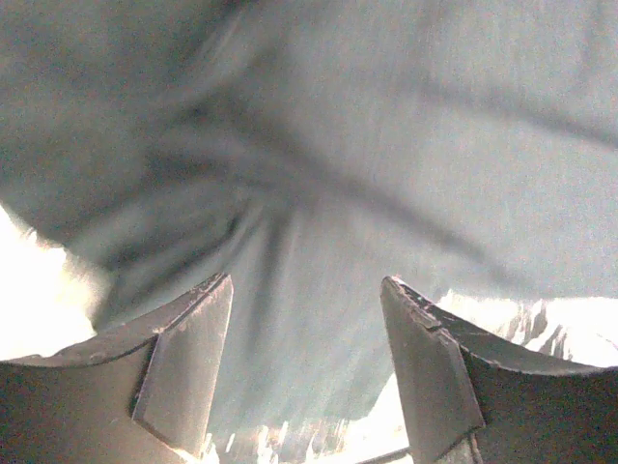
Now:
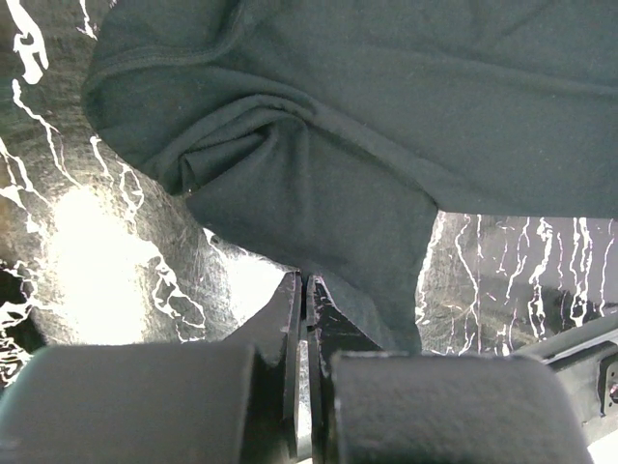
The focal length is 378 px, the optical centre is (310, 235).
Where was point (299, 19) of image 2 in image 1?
[329, 41]
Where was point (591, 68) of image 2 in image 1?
out of view
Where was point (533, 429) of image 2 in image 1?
on the gripper
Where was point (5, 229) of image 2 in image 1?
out of view
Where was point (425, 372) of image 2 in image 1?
on the gripper
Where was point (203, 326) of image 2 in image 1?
hidden
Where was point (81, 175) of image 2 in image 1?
out of view
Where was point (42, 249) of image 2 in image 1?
out of view
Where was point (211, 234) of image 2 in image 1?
moved
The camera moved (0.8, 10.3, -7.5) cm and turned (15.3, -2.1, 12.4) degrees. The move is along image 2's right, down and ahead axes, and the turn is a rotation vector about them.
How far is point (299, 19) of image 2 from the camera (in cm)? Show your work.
In image 1: (329, 41)
Lens distortion: small
Without the rotation = (329, 41) rotated by (-15.3, 2.1, -12.4) degrees = (312, 154)
Shift in y = 154 - 19 = 135 px
Pixels from centre = 154 - 235 = -81 px
Depth = (focal length * move down - pixels from centre * move ahead) / shift = (378 * 10.3 - (-81) * (-7.5)) / 135 = (3893.4 - 607.5) / 135 = 3285.9 / 135 = 24.3 cm
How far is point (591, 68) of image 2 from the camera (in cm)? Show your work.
In image 1: out of view, so can't triangulate
Depth: about 34.2 cm
